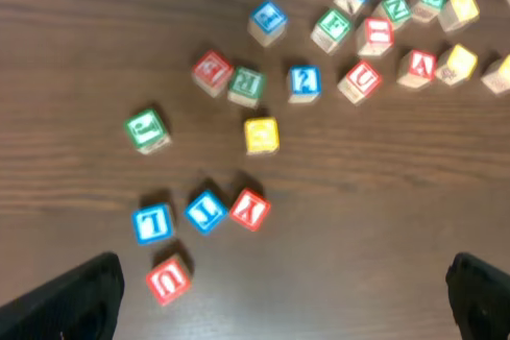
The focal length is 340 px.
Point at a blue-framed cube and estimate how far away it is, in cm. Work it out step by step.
Location: (304, 74)
Endpoints: (289, 84), (320, 84)
Span in pixels = 320 - 289 = 31 px
True span ≈ 3.3 cm
Depth = focal length · true span / span in pixels = 340 · 3.3 / 31 = 36.2 cm
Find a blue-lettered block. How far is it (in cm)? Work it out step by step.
Location: (152, 224)
Endpoints: (134, 228), (170, 220)
Span in pixels = √((170 - 134)² + (228 - 220)²) = 37 px
True span ≈ 3.2 cm
Depth = focal length · true span / span in pixels = 340 · 3.2 / 37 = 29.4 cm
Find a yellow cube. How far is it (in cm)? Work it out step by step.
Location: (262, 137)
Endpoints: (260, 118), (263, 152)
Span in pixels = √((263 - 260)² + (152 - 118)²) = 34 px
True span ≈ 3.4 cm
Depth = focal length · true span / span in pixels = 340 · 3.4 / 34 = 34.0 cm
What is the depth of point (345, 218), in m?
0.370
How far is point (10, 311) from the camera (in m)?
0.062
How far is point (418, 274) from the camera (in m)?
0.374
